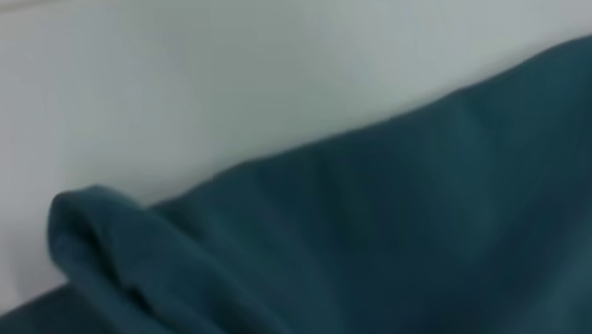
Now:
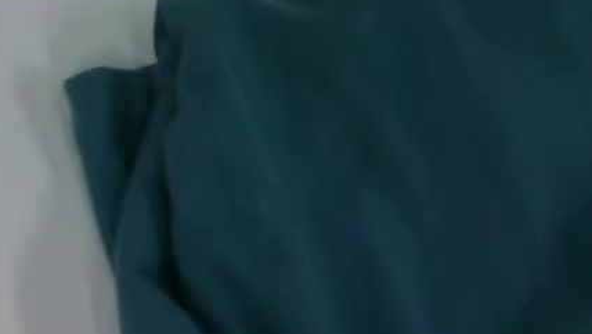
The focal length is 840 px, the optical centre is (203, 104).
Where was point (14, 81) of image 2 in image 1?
out of view
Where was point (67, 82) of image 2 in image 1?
out of view
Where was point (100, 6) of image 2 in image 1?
out of view
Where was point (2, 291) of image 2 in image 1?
out of view
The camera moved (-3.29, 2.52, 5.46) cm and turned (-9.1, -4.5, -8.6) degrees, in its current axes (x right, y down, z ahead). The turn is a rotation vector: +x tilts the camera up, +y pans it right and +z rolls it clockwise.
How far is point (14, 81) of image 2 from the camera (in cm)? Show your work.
In image 1: out of view, so can't triangulate
Depth by eye: about 22.9 cm
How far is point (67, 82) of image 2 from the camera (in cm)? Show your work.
In image 1: out of view, so can't triangulate
Depth by eye: about 22.1 cm
